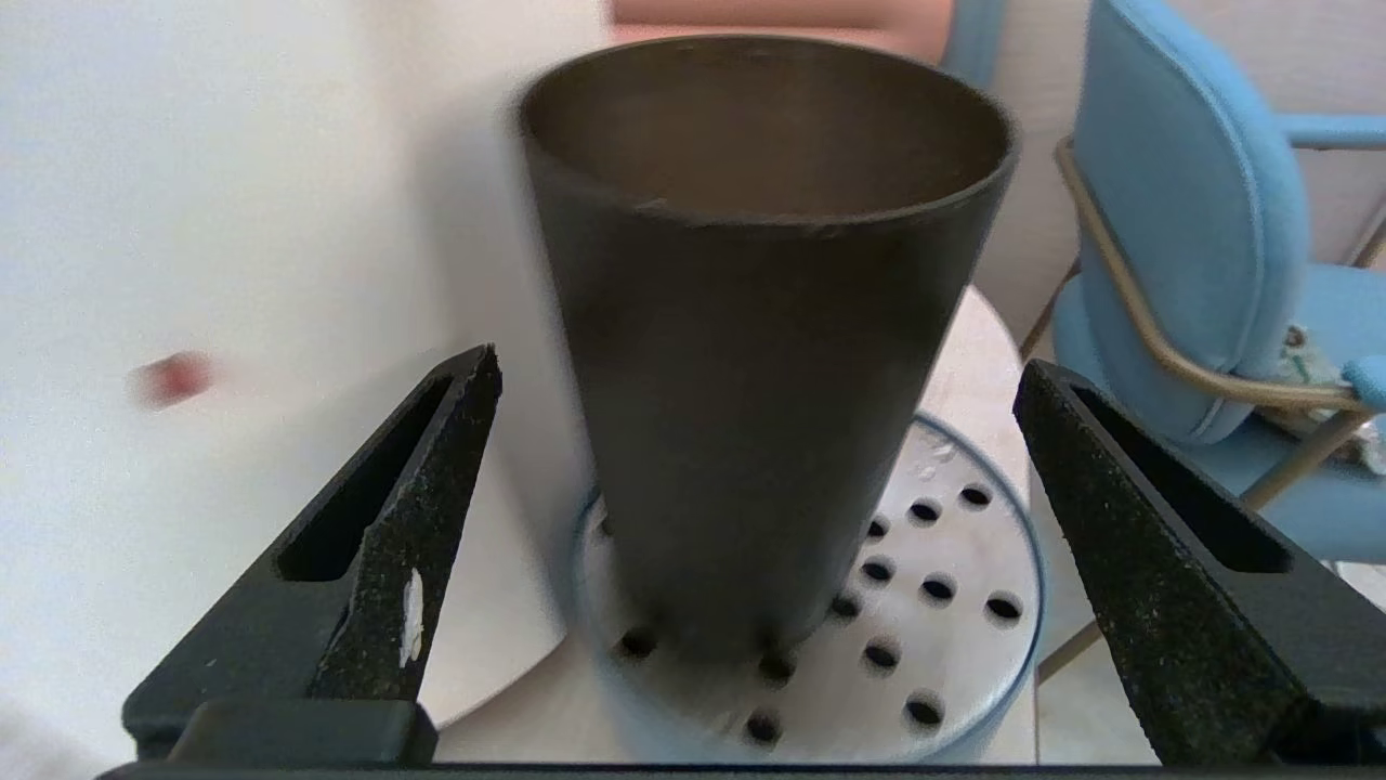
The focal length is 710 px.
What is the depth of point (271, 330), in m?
0.108
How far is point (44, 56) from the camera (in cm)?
8.0
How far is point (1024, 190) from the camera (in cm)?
109.7
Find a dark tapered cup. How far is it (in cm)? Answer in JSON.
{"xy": [772, 171], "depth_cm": 14.2}
